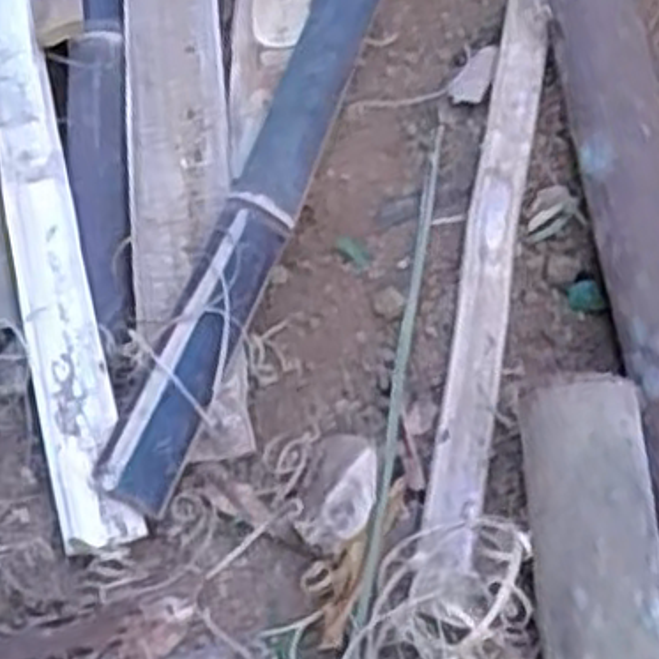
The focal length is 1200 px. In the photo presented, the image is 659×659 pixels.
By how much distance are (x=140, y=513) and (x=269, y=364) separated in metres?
0.12

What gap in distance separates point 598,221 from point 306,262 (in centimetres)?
17.7

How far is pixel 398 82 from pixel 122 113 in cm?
19.0

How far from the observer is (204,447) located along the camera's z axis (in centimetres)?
67.2

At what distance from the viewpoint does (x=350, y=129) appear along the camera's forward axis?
0.79m

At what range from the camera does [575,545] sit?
59.4 cm

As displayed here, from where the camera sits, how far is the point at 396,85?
0.81m

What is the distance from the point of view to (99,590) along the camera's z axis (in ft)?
2.06

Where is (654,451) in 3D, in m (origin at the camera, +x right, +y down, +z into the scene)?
(0.170, 0.063, 0.642)

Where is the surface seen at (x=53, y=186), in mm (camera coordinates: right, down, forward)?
(-169, -88, 726)

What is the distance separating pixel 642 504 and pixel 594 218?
193 mm

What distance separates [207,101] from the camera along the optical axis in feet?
2.54

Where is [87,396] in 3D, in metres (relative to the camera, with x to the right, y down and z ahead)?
(-0.135, 0.037, 0.669)

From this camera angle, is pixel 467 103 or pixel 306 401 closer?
pixel 306 401

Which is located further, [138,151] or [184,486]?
[138,151]

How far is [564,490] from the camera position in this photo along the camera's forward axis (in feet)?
1.99

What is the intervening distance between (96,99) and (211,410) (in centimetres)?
22.6

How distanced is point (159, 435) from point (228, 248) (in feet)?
0.39

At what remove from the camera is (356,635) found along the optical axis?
0.62m

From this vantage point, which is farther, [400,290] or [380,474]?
[400,290]

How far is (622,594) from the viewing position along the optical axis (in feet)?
1.89
